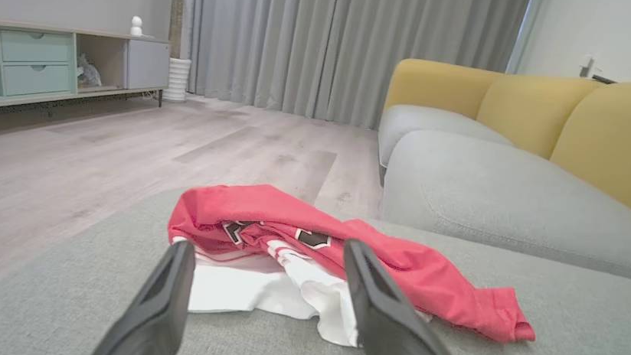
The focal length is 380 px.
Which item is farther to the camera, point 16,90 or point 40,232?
point 16,90

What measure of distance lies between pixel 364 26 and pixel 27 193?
3.11 m

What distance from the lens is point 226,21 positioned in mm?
3673

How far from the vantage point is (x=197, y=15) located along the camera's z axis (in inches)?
144.92

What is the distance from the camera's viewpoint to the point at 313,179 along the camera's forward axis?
6.100 feet

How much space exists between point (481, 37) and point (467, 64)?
22.8 cm

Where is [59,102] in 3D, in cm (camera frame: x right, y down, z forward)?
(-169.8, -50.9, 235.0)

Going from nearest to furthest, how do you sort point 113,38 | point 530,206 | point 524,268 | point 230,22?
point 524,268 → point 530,206 → point 113,38 → point 230,22

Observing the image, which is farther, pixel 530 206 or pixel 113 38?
pixel 113 38

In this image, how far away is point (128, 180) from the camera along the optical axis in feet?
4.56

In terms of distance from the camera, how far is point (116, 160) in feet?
5.19

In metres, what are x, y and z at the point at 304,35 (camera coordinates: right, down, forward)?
(-0.113, -1.300, 3.633)

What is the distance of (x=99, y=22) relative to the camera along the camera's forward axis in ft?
8.06

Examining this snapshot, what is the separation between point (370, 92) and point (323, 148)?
53.01 inches

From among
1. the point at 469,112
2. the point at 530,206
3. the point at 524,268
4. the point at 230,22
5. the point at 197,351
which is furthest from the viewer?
the point at 230,22

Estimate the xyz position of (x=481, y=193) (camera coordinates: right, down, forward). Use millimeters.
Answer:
(327, 36, 790)

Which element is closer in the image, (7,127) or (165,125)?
(7,127)

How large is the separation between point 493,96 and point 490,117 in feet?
0.60

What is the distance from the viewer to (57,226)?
97.9 centimetres

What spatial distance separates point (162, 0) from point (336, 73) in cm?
162.9

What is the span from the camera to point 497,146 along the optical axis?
145.1cm

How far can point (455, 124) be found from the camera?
2.08 metres

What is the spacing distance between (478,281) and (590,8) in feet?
8.56
